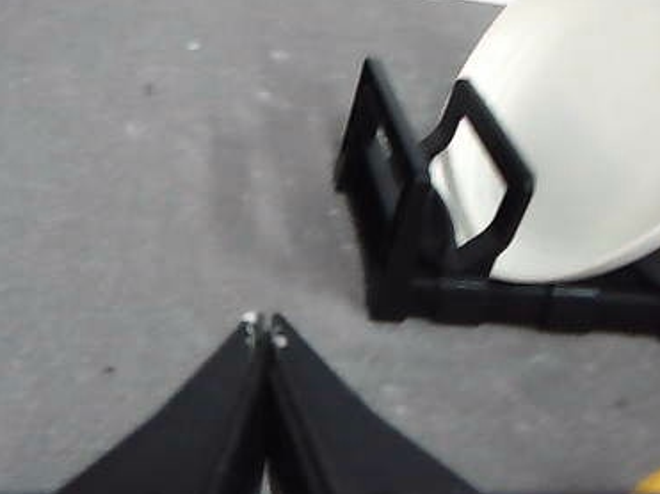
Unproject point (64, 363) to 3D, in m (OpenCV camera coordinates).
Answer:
(-0.103, 0.046, 0.313)

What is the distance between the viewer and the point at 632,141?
0.391 meters

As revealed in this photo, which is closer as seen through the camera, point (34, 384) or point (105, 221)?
point (34, 384)

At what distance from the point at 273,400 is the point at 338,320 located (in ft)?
0.860

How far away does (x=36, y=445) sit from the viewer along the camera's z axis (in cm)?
28.2

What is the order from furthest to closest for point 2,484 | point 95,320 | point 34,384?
point 95,320, point 34,384, point 2,484

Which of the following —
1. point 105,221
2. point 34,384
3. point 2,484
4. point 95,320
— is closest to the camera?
point 2,484

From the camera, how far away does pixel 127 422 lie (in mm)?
299

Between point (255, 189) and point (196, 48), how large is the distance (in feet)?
0.611

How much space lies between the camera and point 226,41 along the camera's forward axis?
60.1 centimetres

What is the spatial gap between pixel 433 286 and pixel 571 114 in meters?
0.129

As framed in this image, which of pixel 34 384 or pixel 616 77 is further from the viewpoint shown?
pixel 616 77

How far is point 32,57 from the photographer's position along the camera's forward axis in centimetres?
51.4

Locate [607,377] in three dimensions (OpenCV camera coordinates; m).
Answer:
(0.124, 0.058, 0.383)

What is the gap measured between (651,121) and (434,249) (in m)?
0.115

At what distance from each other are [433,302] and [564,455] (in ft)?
0.276

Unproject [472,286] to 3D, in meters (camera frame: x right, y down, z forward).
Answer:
(0.065, 0.018, 0.380)

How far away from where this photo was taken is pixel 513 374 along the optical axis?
1.213 feet

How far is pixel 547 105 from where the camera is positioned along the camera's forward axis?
0.446 m

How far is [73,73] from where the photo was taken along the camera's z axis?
0.507 m

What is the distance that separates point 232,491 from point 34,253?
0.295 m

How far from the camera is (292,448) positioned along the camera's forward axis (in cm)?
9.6
